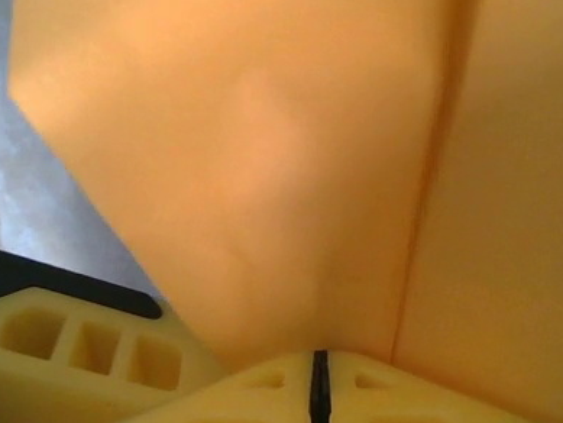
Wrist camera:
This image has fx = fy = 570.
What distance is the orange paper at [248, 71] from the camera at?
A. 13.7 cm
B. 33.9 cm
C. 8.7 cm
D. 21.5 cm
C
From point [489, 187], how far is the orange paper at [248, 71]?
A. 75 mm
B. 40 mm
B
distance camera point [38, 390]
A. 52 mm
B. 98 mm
B
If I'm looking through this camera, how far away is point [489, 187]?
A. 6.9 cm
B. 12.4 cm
A
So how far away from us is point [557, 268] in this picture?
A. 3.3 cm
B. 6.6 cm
B
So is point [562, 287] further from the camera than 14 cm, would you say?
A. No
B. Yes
A
